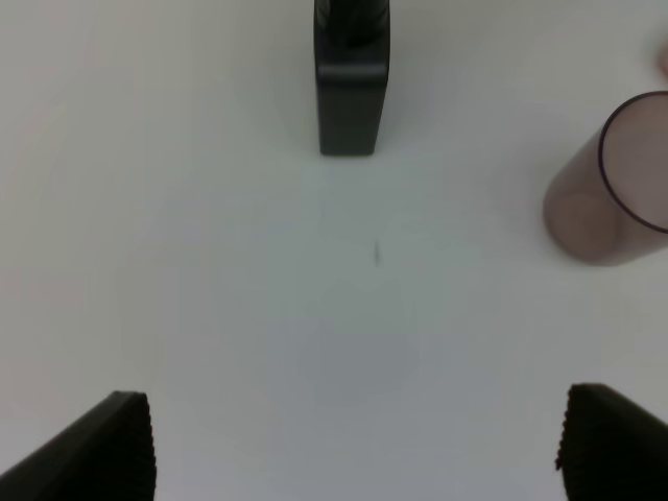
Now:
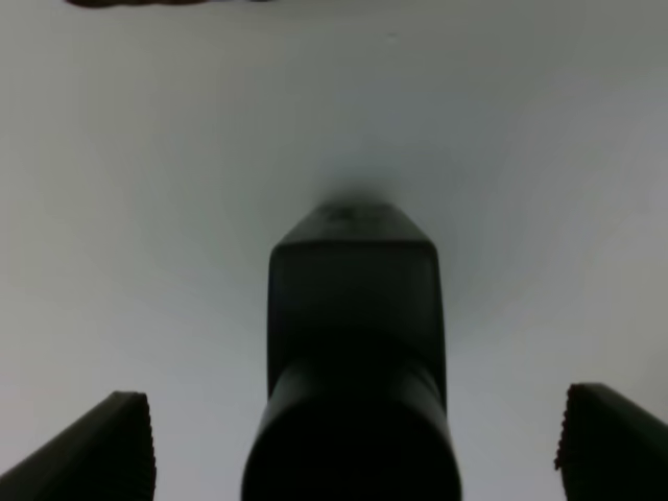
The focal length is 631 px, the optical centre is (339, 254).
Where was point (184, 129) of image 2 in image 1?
[255, 24]
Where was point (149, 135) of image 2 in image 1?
[235, 26]
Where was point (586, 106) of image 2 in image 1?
[477, 24]
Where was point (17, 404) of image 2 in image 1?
[132, 171]
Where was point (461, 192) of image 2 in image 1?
[411, 63]
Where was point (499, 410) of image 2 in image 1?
[435, 187]
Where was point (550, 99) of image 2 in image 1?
[458, 20]
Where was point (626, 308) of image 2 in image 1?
[508, 129]
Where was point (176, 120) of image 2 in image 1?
[252, 20]
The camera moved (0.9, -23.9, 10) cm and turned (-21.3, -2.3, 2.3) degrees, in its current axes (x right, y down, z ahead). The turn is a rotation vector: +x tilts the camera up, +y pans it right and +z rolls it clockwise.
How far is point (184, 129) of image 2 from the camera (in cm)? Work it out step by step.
Same point in image 1: (255, 24)
Lens distortion: small
With the camera's turn undone = (255, 24) rotated by (21.3, 2.3, -2.3) degrees = (246, -294)
Disparity in y = -294 - 129 = -423 px
Pixels from centre = -294 - 254 = -548 px
Depth = (focal length × move down - pixels from centre × move ahead) / disparity = (631 × (-23.9) - (-548) × 10) / (-423) = (-15080.9 - (-5480)) / (-423) = -9600.9 / (-423) = 22.7 cm
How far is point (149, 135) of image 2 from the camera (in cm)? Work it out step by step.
Same point in image 1: (235, 26)
Lens distortion: small
With the camera's turn undone = (235, 26) rotated by (21.3, 2.3, -2.3) degrees = (222, -289)
Disparity in y = -289 - 135 = -424 px
Pixels from centre = -289 - 254 = -543 px
Depth = (focal length × move down - pixels from centre × move ahead) / disparity = (631 × (-23.9) - (-543) × 10) / (-424) = (-15080.9 - (-5430)) / (-424) = -9650.9 / (-424) = 22.8 cm
